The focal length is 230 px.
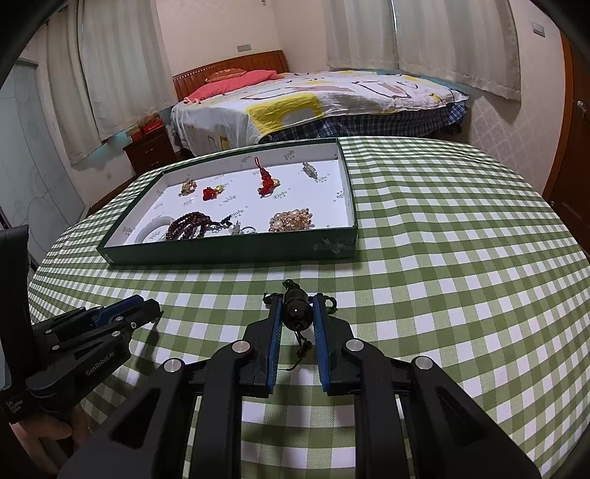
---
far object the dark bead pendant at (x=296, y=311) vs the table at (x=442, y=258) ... The table.
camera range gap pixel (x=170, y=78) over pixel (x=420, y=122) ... 692mm.
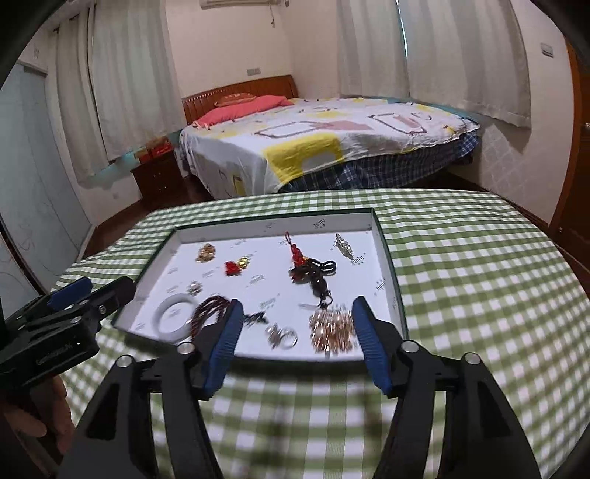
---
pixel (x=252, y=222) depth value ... 331mm.
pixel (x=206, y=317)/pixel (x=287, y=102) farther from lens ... Pixel (x=287, y=102).
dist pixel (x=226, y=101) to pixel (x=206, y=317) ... 2230mm.
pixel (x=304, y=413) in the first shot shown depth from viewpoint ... 109mm.
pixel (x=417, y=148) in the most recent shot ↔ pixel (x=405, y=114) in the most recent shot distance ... 343mm.
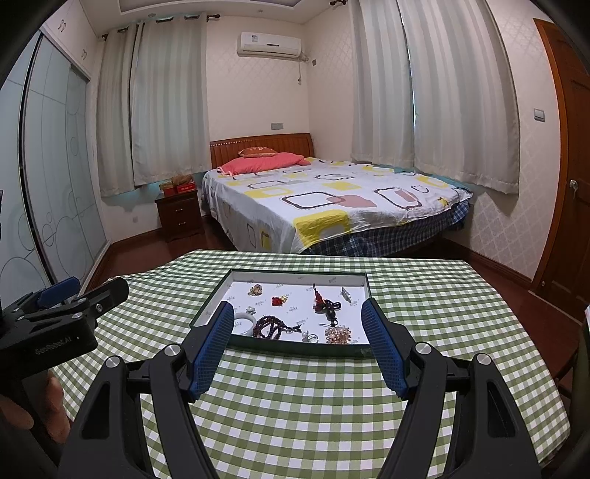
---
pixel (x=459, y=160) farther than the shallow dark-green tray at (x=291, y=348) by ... 880mm.
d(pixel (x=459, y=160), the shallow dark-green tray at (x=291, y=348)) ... 1641mm.
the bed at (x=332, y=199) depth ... 950mm.
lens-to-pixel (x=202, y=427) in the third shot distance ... 215mm.
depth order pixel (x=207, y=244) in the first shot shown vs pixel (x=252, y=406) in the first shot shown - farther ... Pixel (x=207, y=244) in the first shot shown.
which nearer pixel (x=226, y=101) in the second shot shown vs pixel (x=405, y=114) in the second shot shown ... Pixel (x=405, y=114) in the second shot shown.
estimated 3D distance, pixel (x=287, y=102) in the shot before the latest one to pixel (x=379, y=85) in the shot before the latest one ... 919mm.
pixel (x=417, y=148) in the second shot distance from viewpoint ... 729mm.
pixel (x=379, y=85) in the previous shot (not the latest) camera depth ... 1365mm.
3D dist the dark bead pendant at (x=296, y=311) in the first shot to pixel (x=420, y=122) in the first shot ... 1091mm.
